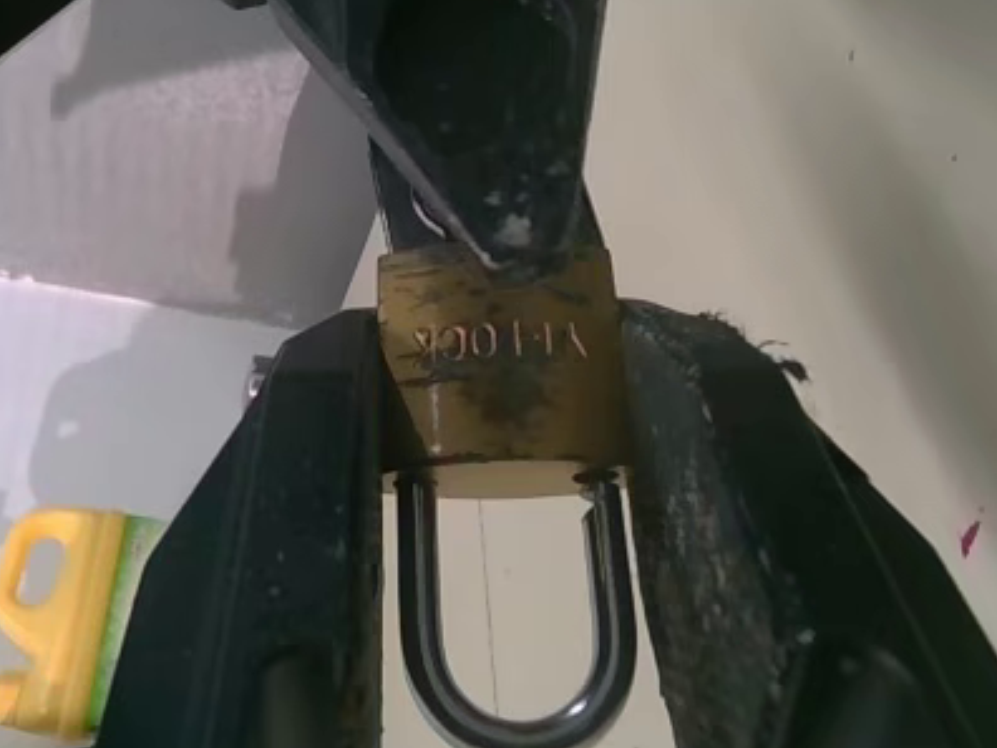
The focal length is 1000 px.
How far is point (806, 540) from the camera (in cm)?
6.3
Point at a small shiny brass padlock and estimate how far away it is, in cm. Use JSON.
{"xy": [504, 368], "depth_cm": 8.6}
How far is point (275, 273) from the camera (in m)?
0.807
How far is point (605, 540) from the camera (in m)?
0.091
